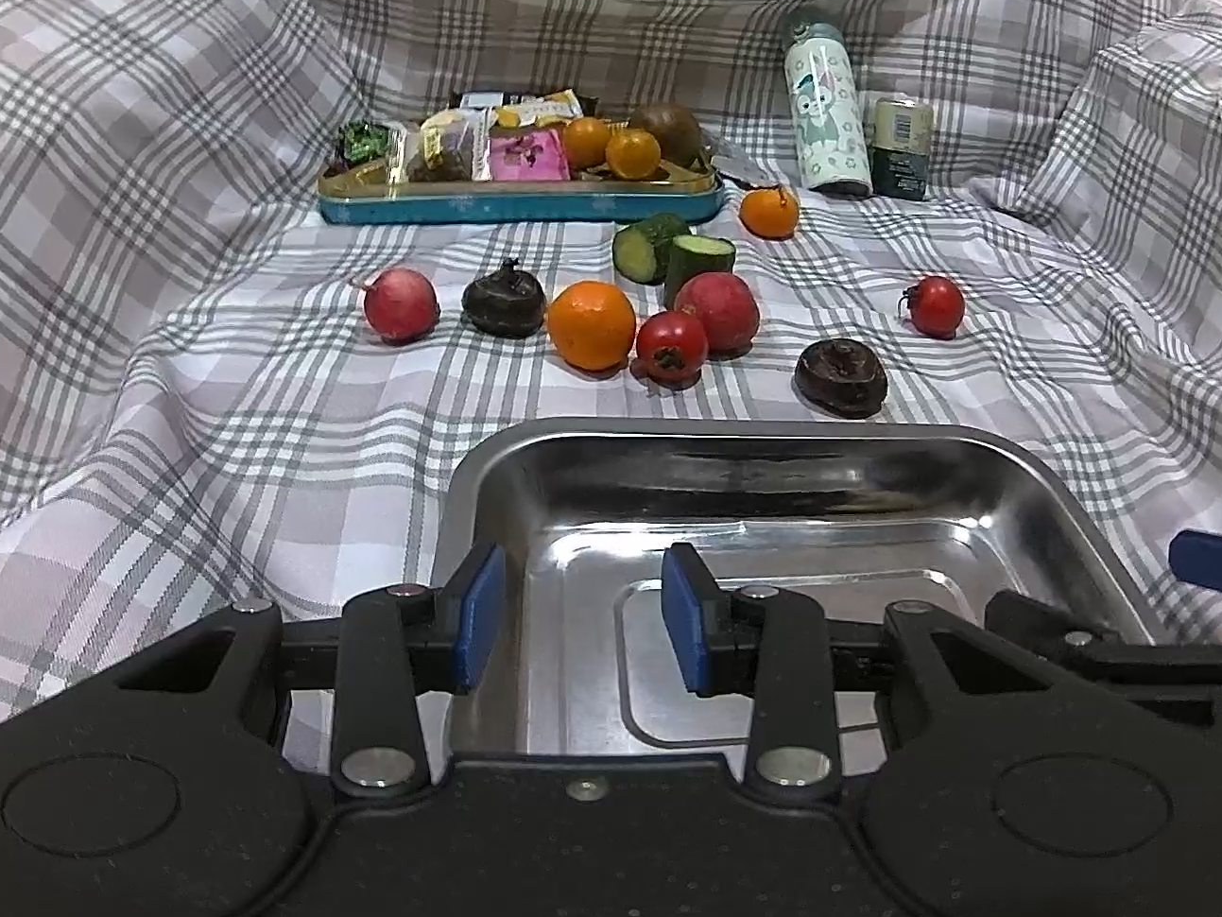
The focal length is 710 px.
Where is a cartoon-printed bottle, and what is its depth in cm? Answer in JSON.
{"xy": [820, 82], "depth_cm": 56.7}
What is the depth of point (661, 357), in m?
0.310
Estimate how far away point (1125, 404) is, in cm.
32.2
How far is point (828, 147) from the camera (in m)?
0.561
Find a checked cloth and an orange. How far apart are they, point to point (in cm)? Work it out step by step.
Checked cloth: at (128, 185), depth ≈ 36.2 cm
Orange: at (590, 321), depth ≈ 31.6 cm
Offset across the image ≈ 30.8 cm
Depth offset = 36.2 - 31.6 = 4.6 cm
Straight-line distance = √(offset across the image² + depth offset²) = √(30.8² + 4.6²) = 31.1 cm
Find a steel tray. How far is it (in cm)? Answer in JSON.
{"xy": [863, 518], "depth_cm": 27.8}
